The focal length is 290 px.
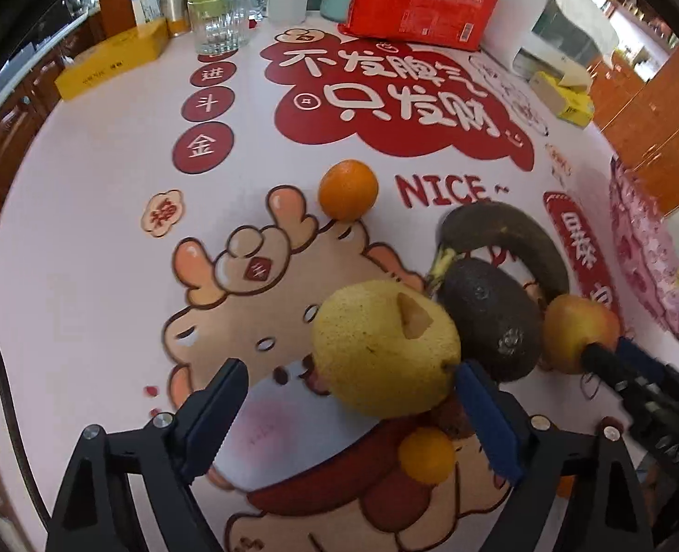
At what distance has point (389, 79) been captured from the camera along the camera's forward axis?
0.274 metres

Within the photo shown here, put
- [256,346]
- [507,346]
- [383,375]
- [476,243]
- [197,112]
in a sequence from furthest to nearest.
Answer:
1. [197,112]
2. [476,243]
3. [256,346]
4. [507,346]
5. [383,375]

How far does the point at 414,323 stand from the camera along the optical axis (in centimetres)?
11.7

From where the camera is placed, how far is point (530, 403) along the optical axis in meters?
0.164

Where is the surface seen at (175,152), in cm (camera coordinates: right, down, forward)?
(-13.8, -10.5, 19.5)

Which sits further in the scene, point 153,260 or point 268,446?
point 153,260

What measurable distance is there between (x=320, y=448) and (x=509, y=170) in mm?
306

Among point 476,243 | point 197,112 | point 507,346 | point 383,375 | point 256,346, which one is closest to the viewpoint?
point 383,375

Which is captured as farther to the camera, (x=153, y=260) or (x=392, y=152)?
(x=392, y=152)

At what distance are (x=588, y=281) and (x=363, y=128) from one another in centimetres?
28.0

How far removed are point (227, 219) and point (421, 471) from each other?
0.193 m

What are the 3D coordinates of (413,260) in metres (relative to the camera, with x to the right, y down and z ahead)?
(0.050, -0.010, 0.189)

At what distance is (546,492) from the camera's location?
37 mm

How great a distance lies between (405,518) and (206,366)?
15.4cm

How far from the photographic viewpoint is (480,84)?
0.323 m

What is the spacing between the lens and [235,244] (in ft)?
0.571

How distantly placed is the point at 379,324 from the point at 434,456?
0.269 feet

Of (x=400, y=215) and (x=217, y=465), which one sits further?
(x=400, y=215)

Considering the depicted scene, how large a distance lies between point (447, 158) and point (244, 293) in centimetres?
20.9

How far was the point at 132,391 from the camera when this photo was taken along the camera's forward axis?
0.426ft

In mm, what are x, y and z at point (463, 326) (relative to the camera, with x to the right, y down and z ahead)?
(67, 27, 141)

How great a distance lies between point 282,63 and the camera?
0.857 ft

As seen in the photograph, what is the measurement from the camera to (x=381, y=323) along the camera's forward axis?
11.1 centimetres
